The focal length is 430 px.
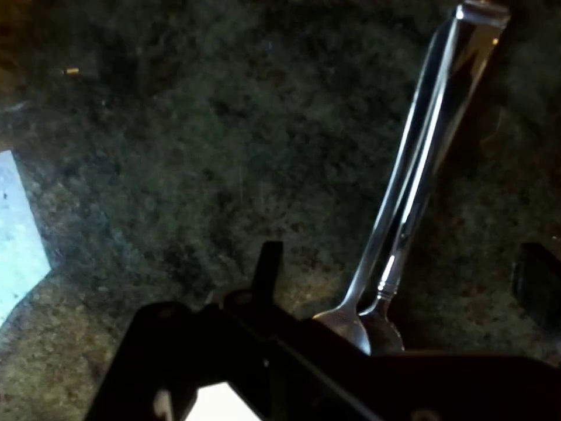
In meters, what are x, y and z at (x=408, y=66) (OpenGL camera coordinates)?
(0.048, 0.053, -0.156)

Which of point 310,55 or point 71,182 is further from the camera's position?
point 71,182

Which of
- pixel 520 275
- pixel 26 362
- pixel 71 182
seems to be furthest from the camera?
pixel 26 362

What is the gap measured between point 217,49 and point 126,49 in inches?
1.33

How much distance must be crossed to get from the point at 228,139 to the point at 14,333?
0.140m

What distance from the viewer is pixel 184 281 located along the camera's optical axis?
195 millimetres

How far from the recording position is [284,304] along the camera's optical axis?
0.639 ft

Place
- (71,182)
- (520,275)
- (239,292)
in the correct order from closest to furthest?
(239,292)
(520,275)
(71,182)

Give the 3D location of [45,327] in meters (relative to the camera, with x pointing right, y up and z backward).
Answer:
(-0.109, -0.055, -0.209)

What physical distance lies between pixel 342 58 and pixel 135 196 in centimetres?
10.0

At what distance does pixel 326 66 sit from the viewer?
0.521ft

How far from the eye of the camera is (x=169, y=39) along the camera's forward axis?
6.34 inches

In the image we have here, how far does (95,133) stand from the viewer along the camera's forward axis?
6.90 inches

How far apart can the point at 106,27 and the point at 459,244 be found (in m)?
0.162

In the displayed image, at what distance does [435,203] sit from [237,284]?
0.093 meters

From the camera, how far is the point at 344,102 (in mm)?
162

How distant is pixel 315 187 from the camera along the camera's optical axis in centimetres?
17.5

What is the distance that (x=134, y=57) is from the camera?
0.539ft

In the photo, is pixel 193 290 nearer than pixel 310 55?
No

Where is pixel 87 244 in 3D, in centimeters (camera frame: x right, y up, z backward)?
(-8.3, -1.5, -19.2)

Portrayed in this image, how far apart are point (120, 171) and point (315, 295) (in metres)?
0.097

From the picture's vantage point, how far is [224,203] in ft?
0.592

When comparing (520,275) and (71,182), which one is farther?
(71,182)
